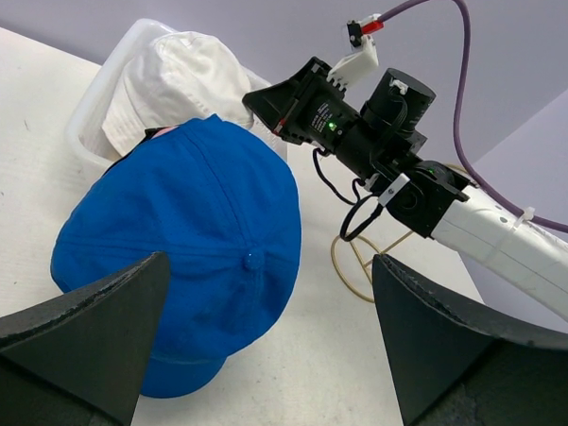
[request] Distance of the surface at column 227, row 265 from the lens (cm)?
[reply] 23.7 centimeters.
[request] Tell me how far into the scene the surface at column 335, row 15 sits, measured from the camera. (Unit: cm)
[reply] 61.9 centimeters.
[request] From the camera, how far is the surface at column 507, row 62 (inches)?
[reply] 29.4 inches.
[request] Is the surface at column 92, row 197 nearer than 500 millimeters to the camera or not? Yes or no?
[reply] Yes.
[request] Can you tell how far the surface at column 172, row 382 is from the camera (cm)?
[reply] 33.9 centimeters.
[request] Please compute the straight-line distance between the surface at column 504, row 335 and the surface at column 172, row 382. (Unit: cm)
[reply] 33.4 centimeters.
